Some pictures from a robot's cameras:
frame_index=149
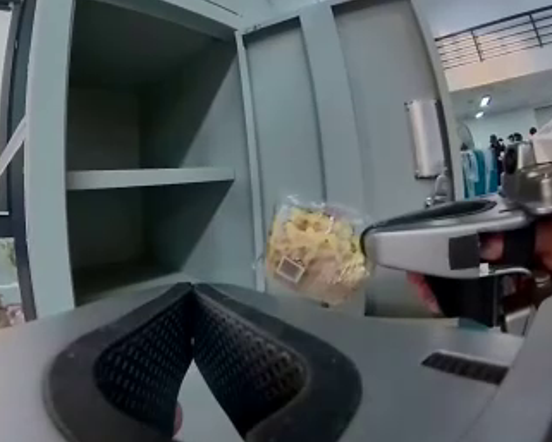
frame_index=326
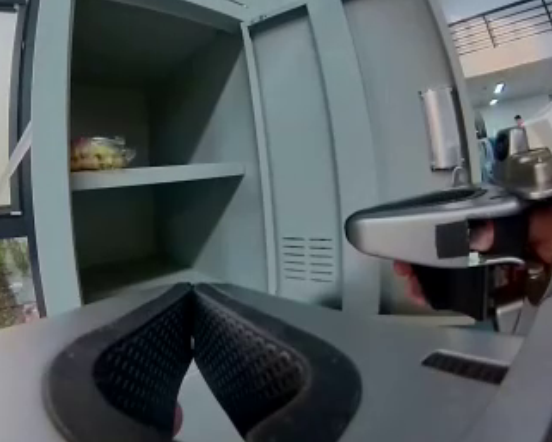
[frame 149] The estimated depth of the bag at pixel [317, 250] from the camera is 18.9 centimetres.
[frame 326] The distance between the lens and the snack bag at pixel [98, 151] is 21.9 centimetres.
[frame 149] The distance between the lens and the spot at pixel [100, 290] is 42.7 centimetres.
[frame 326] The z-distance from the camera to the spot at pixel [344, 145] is 30.4 centimetres.
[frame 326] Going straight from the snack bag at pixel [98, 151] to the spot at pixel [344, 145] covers 27.7 centimetres.
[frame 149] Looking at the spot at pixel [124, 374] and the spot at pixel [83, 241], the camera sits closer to the spot at pixel [124, 374].
